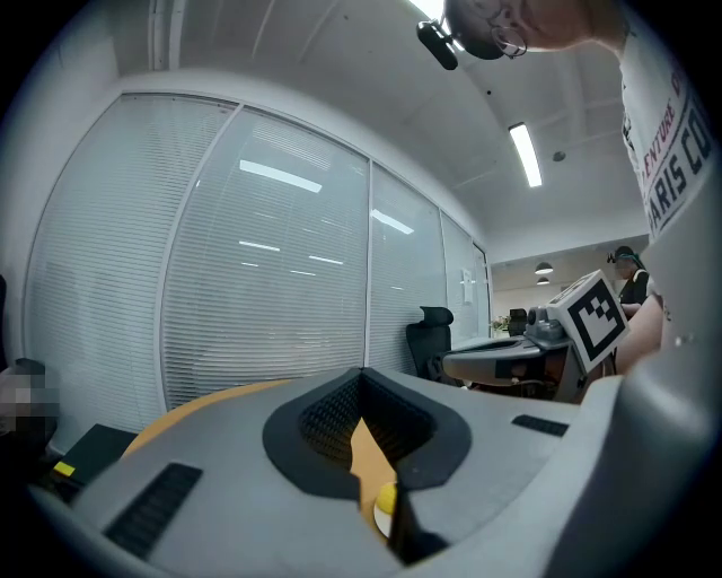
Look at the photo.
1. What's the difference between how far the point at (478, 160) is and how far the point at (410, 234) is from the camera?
About 0.65 meters further away.
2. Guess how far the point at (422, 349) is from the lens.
Around 1.21 meters.
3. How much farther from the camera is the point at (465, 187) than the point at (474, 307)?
0.37 meters.
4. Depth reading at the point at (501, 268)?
Somewhere near 3.07 meters.
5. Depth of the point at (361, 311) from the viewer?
The point at (361, 311) sits about 1.07 meters away.
